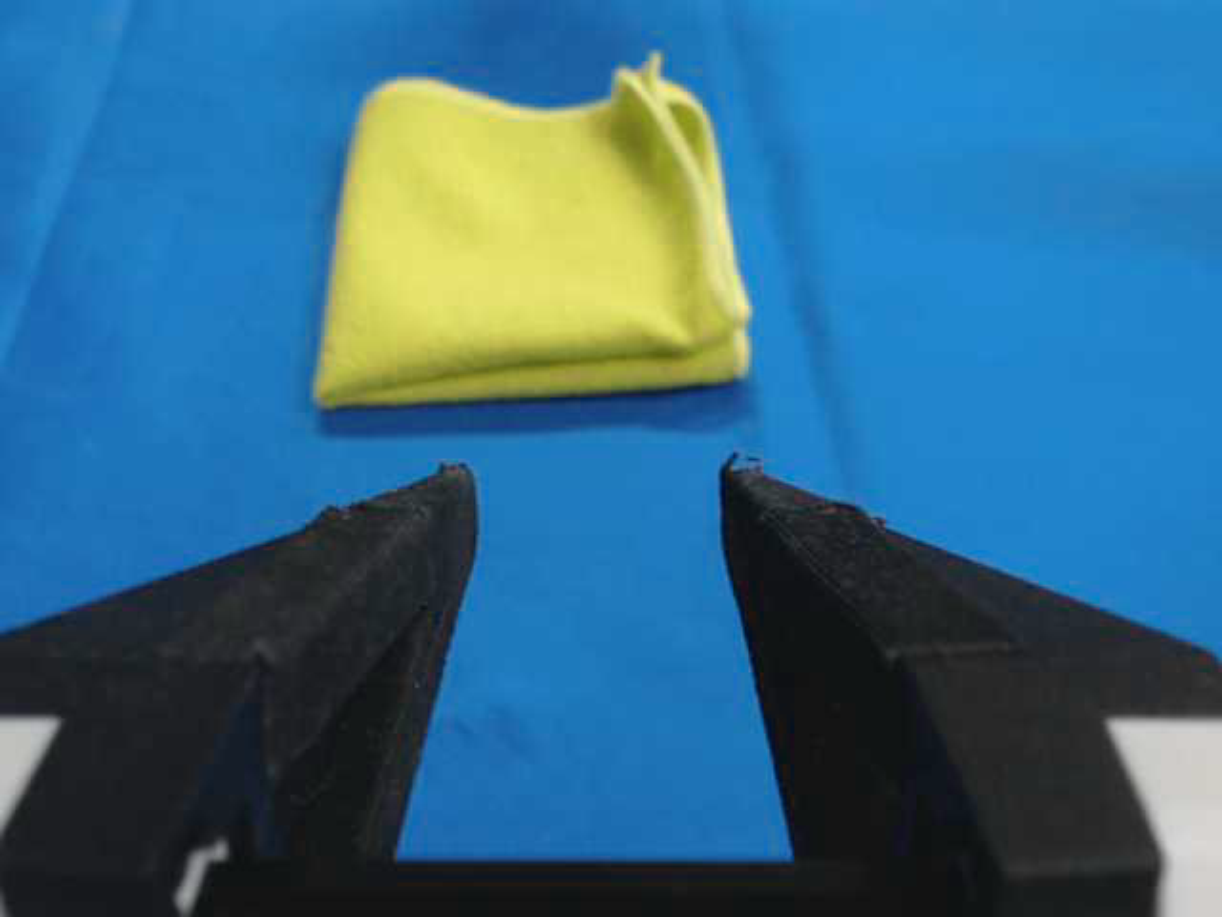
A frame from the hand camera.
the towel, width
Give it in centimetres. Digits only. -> 13.8
